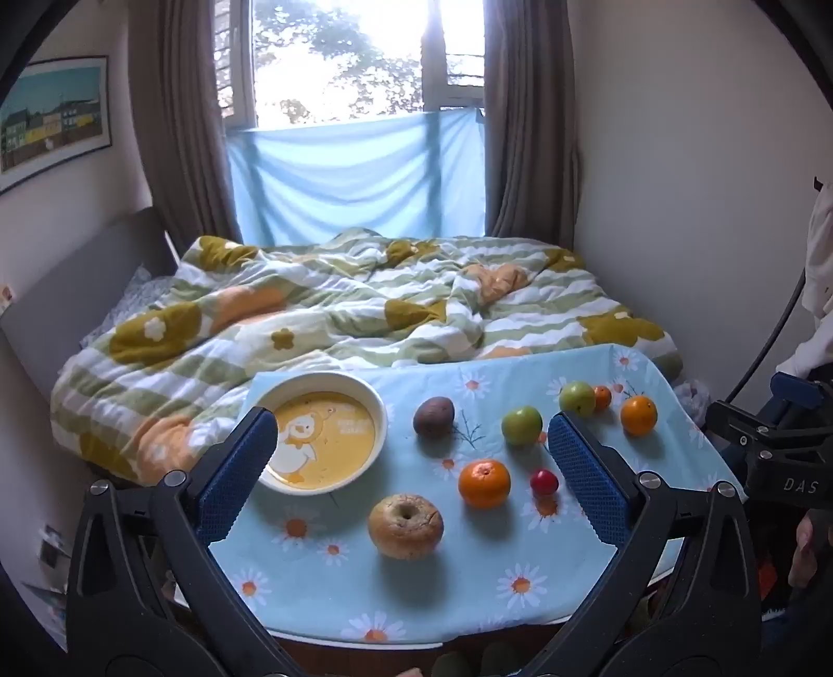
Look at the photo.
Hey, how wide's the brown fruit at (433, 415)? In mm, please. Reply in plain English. Side to side, the width of the brown fruit at (433, 415) is about 51 mm.
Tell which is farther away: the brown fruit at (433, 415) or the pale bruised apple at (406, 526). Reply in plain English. Of the brown fruit at (433, 415) and the pale bruised apple at (406, 526), the more distant from the viewpoint is the brown fruit.
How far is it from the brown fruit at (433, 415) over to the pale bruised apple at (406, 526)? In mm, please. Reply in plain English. A straight line from the brown fruit at (433, 415) to the pale bruised apple at (406, 526) would be 157 mm long.
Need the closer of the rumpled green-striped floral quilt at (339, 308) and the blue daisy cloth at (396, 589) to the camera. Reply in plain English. Comparing the rumpled green-striped floral quilt at (339, 308) with the blue daisy cloth at (396, 589), the nearer to the camera is the blue daisy cloth.
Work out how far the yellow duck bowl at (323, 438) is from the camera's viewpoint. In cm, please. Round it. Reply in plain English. From the viewpoint of this photo, the yellow duck bowl at (323, 438) is 39 cm away.
